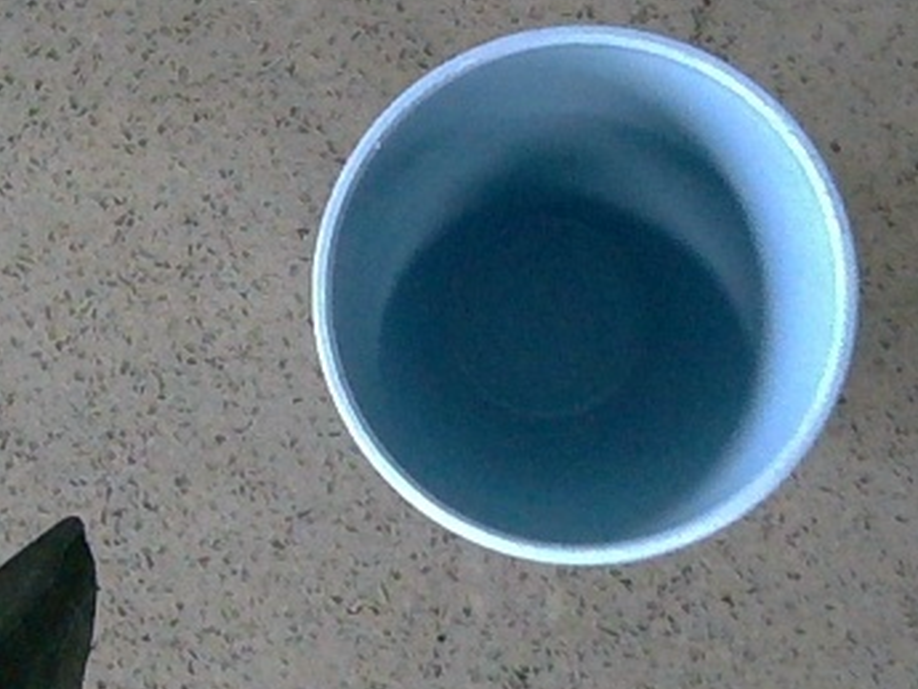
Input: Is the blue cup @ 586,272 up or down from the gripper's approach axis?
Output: down
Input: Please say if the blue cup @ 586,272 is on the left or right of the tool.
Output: right
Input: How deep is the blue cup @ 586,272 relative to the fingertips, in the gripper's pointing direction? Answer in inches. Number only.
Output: 5.9
